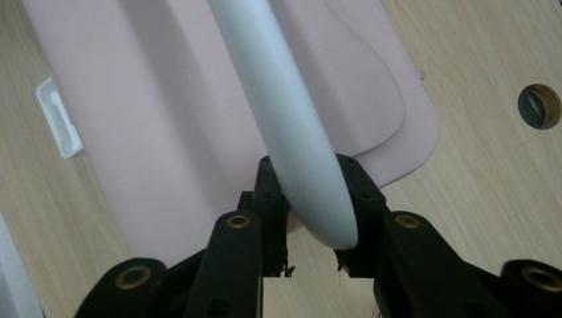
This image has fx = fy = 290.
Checking: how far is pixel column 366, row 94 from pixel column 280, row 204 in centimeters? Digits only.
=> 8.6
Pixel column 471, row 186 further away than the handle at pixel column 292, row 125? (yes/no)
=> Yes
What distance separates the pink lid at pixel column 165, row 119 from the camera in centimeters? Digits only.
=> 12.0
Camera-to-pixel column 554, row 212 range in centimeters? Digits only.
=> 29.0
Work out how far the pink lid at pixel column 165, row 119 is from pixel column 471, row 186. Use centimeters. Digits only.
=> 29.5
